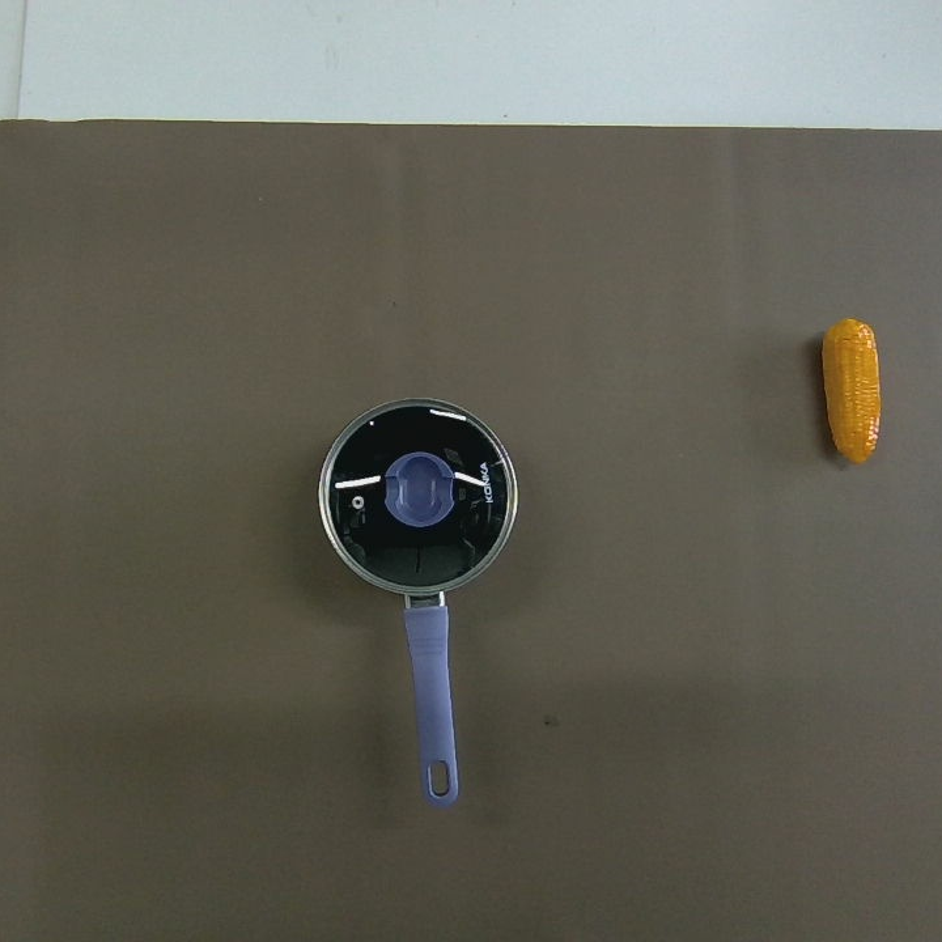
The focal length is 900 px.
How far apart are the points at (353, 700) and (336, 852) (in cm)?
13.7
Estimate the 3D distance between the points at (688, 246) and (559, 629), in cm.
41.5
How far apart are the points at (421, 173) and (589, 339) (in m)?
0.244
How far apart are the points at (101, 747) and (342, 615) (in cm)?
25.8
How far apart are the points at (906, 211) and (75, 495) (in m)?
0.890
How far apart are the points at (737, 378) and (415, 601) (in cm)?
39.6
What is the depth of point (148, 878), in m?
0.824
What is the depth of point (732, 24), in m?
0.960
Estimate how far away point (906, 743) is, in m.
0.851
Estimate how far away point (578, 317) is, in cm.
90.1
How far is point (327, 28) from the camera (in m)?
0.949
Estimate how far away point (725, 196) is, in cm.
92.7
